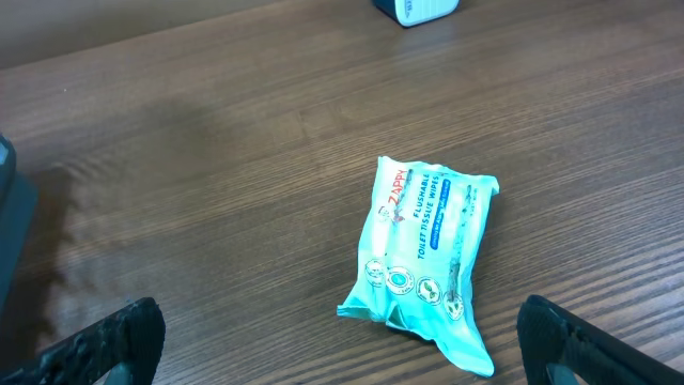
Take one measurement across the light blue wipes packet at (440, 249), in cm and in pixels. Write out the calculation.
True size ≈ 9.2 cm
Opposite edges: (417, 333), (461, 175)
Size in the image = √((461 − 417)² + (333 − 175)²) = 164 px
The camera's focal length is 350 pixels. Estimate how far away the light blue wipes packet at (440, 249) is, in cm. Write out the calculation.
Depth = focal length × true size ÷ size in the image = 350 × 9.2 ÷ 164 = 19.6 cm
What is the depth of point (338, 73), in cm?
36.8
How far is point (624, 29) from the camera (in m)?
0.362
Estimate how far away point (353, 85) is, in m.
0.350
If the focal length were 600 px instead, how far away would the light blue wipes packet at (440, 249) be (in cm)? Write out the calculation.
Depth = focal length × true size ÷ size in the image = 600 × 9.2 ÷ 164 = 33.7 cm
